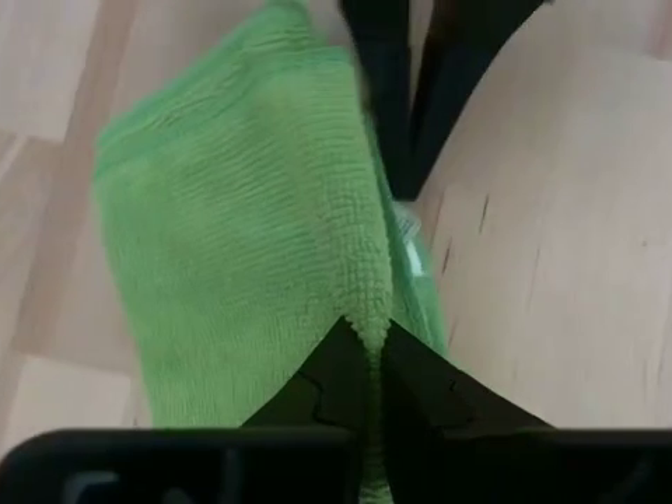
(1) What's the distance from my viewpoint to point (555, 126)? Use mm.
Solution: ~169 mm
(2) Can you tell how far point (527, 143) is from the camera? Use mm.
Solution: ~168 mm
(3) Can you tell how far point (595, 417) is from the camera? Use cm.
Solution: ~16.1 cm
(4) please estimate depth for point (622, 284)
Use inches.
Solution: ~6.5 in
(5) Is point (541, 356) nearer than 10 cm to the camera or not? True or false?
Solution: false
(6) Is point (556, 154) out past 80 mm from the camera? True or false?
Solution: true
